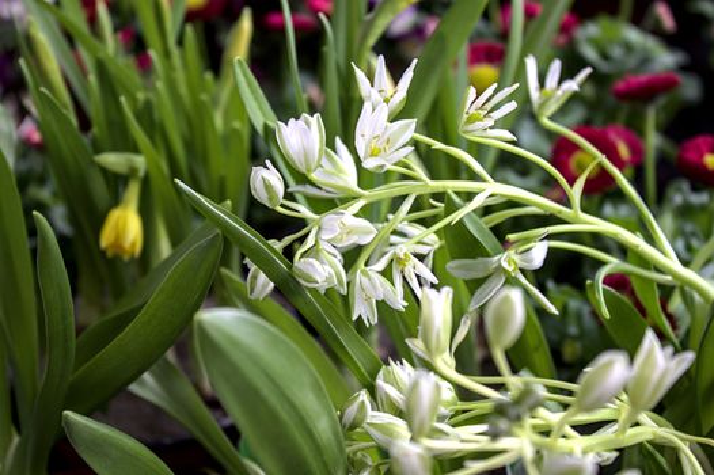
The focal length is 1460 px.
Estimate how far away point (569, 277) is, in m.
0.853
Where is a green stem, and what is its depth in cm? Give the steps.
Location: (650, 155)
Edges: (650, 105), (650, 206)
Span in the image = 206 - 105 = 101 px
True span ≈ 6.4 cm
Depth = focal length * true span / span in the image = 1460 * 6.4 / 101 = 92.5 cm
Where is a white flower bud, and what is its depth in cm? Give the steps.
Location: (654, 372)
Edges: (634, 409), (668, 346)
Span in the image = sqrt((668 - 634)^2 + (409 - 346)^2) = 72 px
True span ≈ 2.3 cm
Depth = focal length * true span / span in the image = 1460 * 2.3 / 72 = 46.6 cm
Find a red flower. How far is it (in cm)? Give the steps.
Location: (645, 86)
Edges: (612, 91), (680, 79)
Span in the image = sqrt((680 - 612)^2 + (91 - 79)^2) = 69 px
True span ≈ 4.3 cm
Depth = focal length * true span / span in the image = 1460 * 4.3 / 69 = 91.0 cm
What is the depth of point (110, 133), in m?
0.759
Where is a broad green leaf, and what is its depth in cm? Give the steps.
Location: (295, 291)
Edges: (183, 185), (376, 372)
Span in the image = sqrt((376 - 183)^2 + (372 - 185)^2) = 269 px
True span ≈ 10.4 cm
Depth = focal length * true span / span in the image = 1460 * 10.4 / 269 = 56.4 cm
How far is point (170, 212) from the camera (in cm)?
74.0
